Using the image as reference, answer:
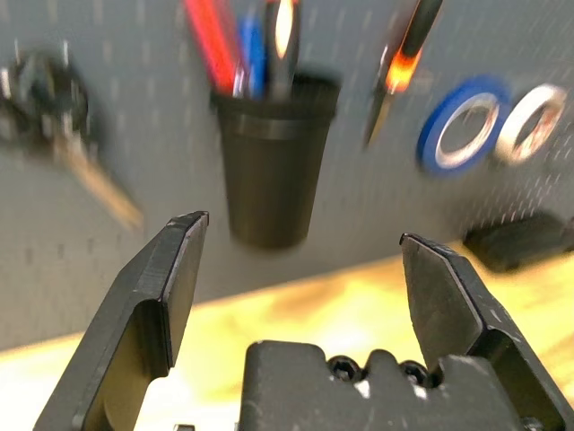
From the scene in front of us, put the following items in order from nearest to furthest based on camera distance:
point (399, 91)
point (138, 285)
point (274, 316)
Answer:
point (138, 285), point (399, 91), point (274, 316)

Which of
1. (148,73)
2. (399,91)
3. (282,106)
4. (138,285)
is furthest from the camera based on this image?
(399,91)

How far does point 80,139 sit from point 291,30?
15.0 cm

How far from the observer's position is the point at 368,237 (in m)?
0.461

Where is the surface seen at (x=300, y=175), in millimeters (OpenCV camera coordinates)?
(10, -26, 211)

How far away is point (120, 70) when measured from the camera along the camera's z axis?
0.773 feet

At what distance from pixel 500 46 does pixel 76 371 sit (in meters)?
0.416

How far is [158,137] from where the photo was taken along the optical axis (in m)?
0.275

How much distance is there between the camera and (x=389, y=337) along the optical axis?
43.2 cm

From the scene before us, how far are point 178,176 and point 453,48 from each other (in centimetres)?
27.4

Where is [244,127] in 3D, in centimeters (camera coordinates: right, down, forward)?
(-2.2, -5.0, 19.5)

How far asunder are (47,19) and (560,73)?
485mm

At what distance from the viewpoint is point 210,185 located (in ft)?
1.055

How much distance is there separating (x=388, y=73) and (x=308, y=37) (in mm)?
72

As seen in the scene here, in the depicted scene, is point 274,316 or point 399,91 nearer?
point 399,91

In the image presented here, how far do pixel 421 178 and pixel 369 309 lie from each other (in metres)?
0.180

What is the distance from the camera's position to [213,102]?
0.674ft

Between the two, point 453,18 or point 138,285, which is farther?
point 453,18

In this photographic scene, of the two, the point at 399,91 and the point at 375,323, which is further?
the point at 375,323

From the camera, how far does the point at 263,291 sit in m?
0.459

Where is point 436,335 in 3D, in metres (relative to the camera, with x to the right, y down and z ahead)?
(0.042, 0.032, 0.097)

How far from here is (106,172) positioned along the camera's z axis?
278 millimetres

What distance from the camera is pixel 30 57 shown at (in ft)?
0.701
